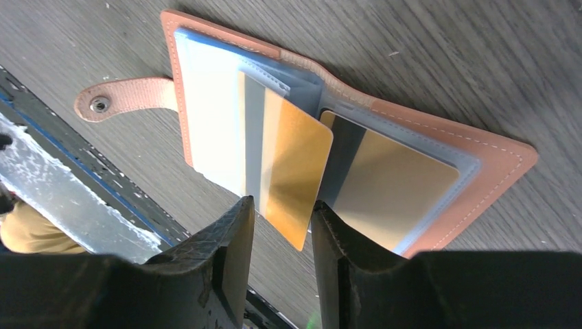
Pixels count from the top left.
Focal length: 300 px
Determine whether the card seen at column 386, row 183 is positioned to the right of the gripper in the frame. yes
Tell me how far into the scene the card seen at column 386, row 183 sits, measured from the camera. Reply in plain English. The card seen at column 386, row 183 sits 126 millimeters from the camera.
